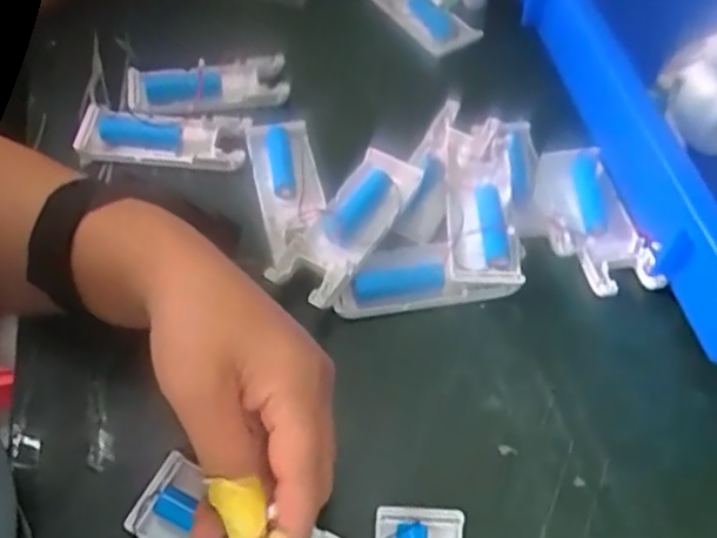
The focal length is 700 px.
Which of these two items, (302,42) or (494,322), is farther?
(302,42)

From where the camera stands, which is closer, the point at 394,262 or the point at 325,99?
the point at 394,262

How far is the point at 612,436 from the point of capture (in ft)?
1.147

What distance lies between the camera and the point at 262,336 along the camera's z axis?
0.279 m

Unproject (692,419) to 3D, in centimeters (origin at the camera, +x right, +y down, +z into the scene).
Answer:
(17.2, 7.8, 35.9)

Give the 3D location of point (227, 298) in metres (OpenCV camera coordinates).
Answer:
(-0.054, 0.012, 0.288)

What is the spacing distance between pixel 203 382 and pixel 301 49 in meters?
0.336

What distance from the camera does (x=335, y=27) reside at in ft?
1.753

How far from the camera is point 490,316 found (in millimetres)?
396

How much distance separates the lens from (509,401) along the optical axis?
1.170 feet

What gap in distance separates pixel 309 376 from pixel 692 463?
202 millimetres

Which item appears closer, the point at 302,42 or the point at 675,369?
the point at 675,369

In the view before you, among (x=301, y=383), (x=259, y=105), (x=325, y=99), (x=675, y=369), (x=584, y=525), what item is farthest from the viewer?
(x=325, y=99)

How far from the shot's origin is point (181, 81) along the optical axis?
0.478 meters

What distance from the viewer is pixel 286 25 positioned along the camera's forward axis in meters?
0.549

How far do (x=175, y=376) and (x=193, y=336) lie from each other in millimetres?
17

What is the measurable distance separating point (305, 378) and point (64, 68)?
34.3 cm

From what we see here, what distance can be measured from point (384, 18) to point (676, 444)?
0.366 meters

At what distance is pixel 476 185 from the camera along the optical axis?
1.373ft

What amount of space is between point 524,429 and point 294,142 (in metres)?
0.225

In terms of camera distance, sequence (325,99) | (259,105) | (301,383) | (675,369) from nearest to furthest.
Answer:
(301,383)
(675,369)
(259,105)
(325,99)

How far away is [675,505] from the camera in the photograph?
1.089 ft

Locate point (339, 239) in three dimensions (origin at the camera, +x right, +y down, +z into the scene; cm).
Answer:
(-1.1, -1.7, 39.1)
